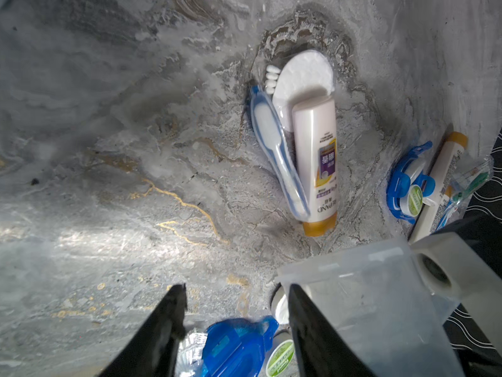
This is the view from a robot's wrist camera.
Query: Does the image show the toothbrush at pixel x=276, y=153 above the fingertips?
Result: Yes
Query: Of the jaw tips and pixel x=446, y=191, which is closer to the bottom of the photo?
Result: The jaw tips
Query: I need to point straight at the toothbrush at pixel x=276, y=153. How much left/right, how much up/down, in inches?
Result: Right by 1.2 in and up by 1.2 in
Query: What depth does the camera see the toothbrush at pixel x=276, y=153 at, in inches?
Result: 6.5 in
